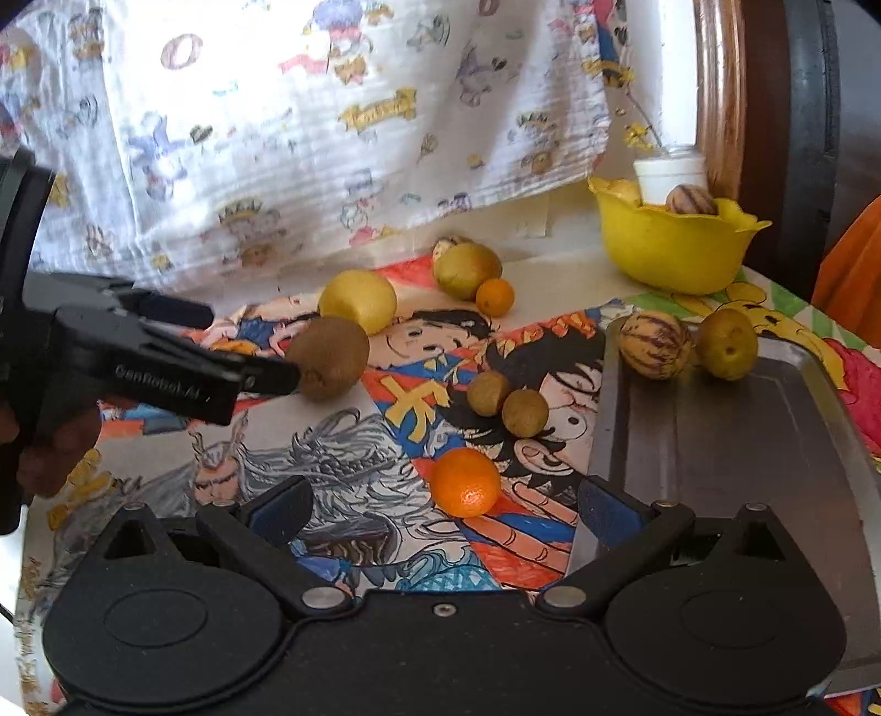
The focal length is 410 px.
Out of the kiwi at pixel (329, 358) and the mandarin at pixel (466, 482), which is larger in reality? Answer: The kiwi.
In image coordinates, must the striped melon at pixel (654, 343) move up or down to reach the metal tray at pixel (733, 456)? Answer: Down.
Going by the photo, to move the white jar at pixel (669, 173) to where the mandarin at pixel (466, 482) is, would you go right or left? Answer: Left.
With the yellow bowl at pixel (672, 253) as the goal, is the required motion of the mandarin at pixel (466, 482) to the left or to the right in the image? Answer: Right.
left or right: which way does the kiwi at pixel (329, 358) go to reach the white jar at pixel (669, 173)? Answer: Right.
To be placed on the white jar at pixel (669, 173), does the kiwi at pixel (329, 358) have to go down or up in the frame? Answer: Up.
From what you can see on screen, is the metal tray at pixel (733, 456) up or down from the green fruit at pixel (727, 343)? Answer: Down.
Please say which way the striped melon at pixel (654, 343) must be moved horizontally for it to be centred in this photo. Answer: Left.
